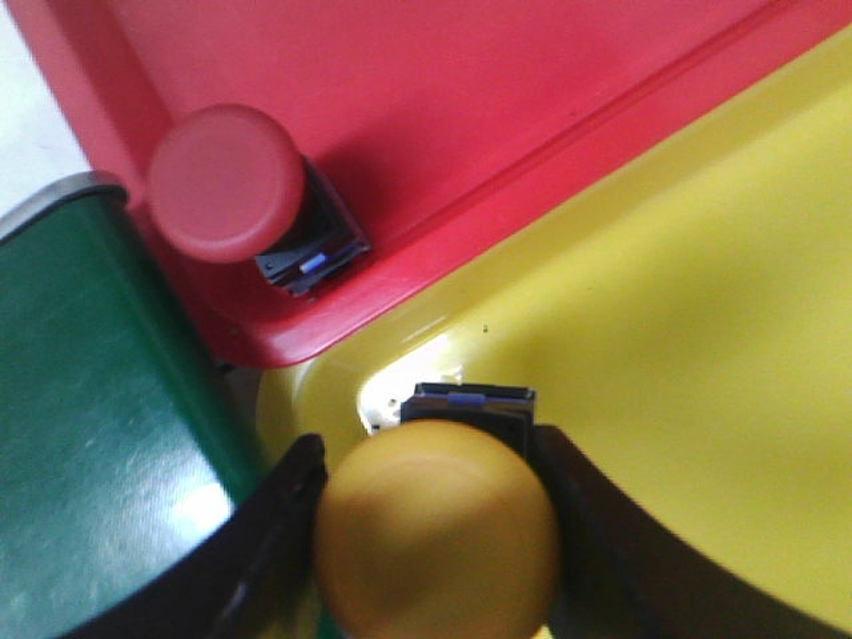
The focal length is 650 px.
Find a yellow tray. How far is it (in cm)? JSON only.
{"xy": [670, 309], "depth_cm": 21.8}
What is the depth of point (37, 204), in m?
0.17
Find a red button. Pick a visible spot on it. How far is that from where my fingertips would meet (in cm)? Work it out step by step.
Where the fingertips would meet: at (438, 483), depth ≈ 11.7 cm
Red button: at (226, 179), depth ≈ 15.7 cm
Forward = object depth - fingertip depth = 15.7 - 11.7 = 4.0 cm
Right of the fingertips ≈ -5.0 cm
Down from the fingertips ≈ -6.2 cm
Distance = sqrt(forward^2 + right^2 + down^2) = sqrt(4.0^2 + (-5.0)^2 + (-6.2)^2) = 8.9 cm
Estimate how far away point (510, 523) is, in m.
0.09
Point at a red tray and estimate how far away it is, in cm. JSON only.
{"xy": [454, 119], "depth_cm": 22.9}
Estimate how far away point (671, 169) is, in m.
0.21
